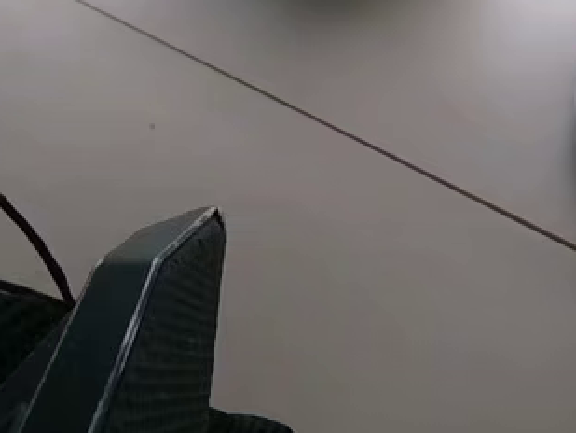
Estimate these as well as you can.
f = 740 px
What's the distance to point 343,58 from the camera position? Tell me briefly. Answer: Roughly 37.6 centimetres.
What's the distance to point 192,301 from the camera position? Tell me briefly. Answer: Roughly 8.7 centimetres.
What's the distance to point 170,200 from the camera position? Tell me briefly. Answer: Roughly 33.2 centimetres.
